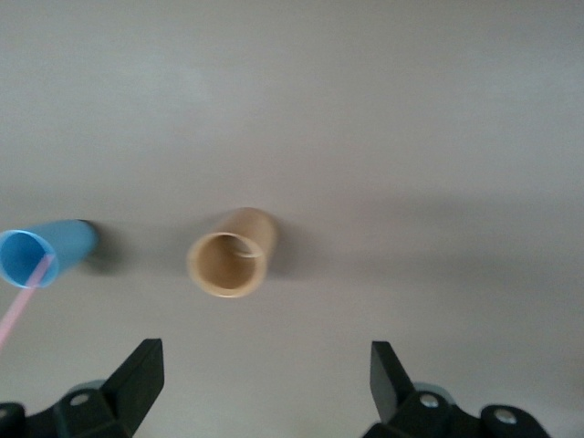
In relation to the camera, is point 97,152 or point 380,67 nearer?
point 380,67

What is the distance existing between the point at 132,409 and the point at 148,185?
1.422ft

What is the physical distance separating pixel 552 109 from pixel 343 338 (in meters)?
0.425

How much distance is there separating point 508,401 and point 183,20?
28.94 inches

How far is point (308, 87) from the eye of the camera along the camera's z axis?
459mm

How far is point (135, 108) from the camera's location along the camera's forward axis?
482 millimetres

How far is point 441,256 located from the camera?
1.653 ft

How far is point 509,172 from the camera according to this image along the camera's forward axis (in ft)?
1.533

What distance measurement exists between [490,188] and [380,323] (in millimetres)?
250

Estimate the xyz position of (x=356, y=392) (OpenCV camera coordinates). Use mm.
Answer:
(101, 281, 572)

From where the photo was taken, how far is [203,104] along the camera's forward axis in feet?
1.556

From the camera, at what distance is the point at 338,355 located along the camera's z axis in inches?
21.93

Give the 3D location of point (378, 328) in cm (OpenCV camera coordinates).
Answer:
(12.9, 16.6, 54.0)

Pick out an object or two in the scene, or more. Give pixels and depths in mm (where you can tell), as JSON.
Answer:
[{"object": "tan cup", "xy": [230, 253], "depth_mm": 504}, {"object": "blue cup", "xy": [46, 253]}, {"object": "chopstick", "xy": [21, 309]}]

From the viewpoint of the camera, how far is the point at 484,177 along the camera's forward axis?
472 mm

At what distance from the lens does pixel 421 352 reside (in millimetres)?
545

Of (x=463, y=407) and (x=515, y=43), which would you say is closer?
(x=515, y=43)

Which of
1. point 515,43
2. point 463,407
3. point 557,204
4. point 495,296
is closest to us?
point 515,43
